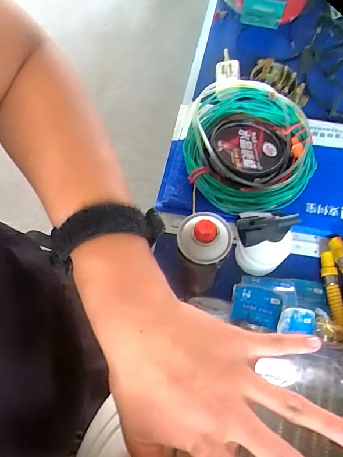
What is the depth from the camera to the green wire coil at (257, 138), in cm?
57.3
